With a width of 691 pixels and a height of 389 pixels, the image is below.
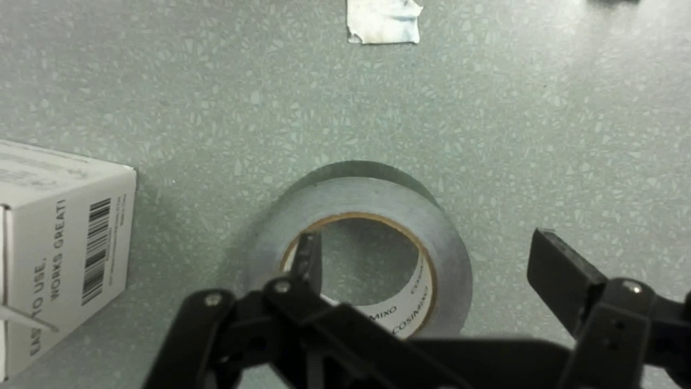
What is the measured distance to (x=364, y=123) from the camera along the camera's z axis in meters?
0.234

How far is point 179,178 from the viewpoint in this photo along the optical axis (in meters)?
0.249

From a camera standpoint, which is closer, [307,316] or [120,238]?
[307,316]

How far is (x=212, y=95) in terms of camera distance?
0.235 m

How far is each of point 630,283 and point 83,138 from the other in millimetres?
285

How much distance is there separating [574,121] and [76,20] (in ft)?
0.958

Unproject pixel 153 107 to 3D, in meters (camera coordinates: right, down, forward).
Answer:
(-0.117, -0.053, 0.239)

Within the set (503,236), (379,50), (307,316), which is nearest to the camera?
(307,316)

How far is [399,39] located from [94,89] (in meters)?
0.184

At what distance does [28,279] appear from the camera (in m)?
0.181

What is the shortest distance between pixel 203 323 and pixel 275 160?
0.506 feet

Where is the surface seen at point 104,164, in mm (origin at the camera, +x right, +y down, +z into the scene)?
(-148, -19, 242)

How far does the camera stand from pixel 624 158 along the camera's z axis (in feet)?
0.754

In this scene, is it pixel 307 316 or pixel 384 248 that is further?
pixel 384 248

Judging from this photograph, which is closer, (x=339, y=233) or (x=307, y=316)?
(x=307, y=316)

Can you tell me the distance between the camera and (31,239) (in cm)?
17.5

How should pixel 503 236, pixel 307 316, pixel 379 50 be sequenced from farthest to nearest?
pixel 503 236, pixel 379 50, pixel 307 316

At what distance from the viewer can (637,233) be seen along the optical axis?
240mm

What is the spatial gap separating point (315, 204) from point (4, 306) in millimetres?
141

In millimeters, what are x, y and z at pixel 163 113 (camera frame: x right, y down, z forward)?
(-111, -50, 240)

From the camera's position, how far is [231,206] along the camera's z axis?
25.1cm

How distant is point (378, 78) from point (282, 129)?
0.211 feet

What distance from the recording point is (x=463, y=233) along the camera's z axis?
24.7 cm
